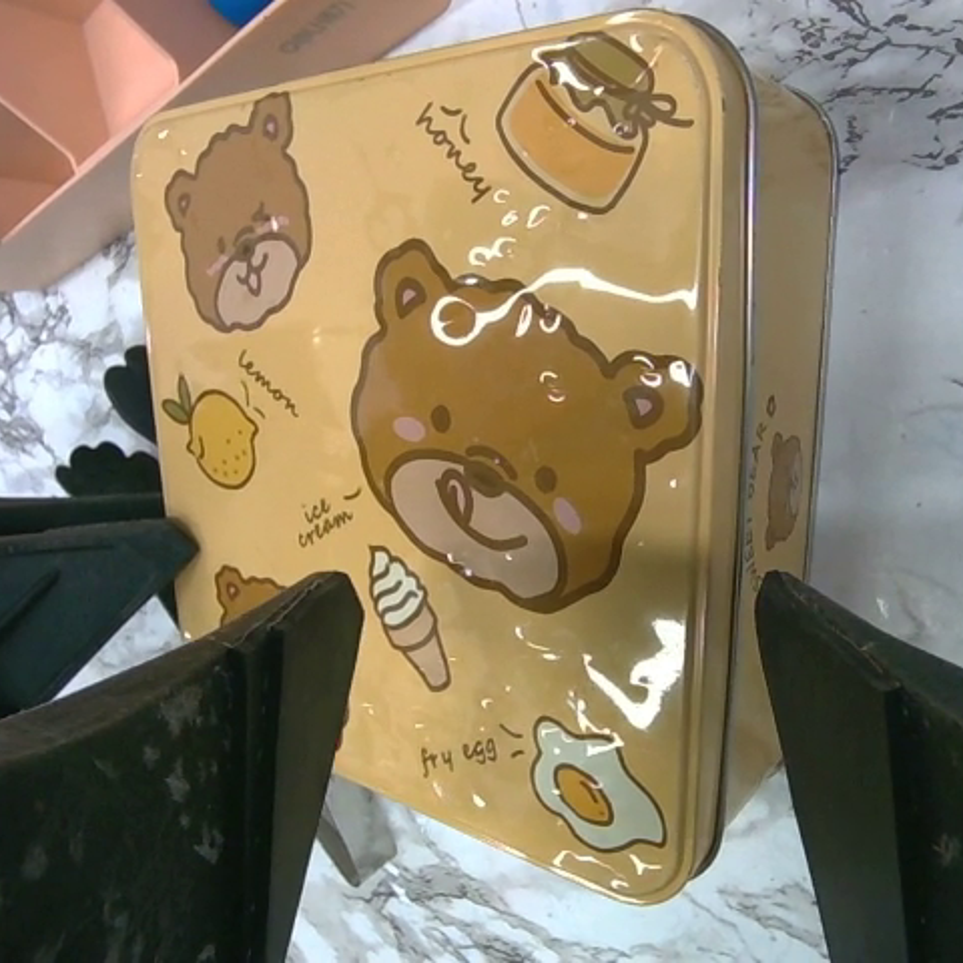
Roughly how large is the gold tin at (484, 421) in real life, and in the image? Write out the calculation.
Physical size ~ 17.8 cm
Edges: (484, 43), (484, 837)
Size in the image = 837 - 43 = 794 px
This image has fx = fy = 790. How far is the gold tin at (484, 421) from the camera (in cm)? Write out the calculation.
Distance from the camera = focal length * physical size / size in the image = 790 * 17.8 / 794 = 17.7 cm
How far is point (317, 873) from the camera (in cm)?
36.7
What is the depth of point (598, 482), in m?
0.156
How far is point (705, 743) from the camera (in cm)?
15.6
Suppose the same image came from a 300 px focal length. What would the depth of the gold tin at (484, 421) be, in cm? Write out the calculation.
Distance from the camera = focal length * physical size / size in the image = 300 * 17.8 / 794 = 6.7 cm
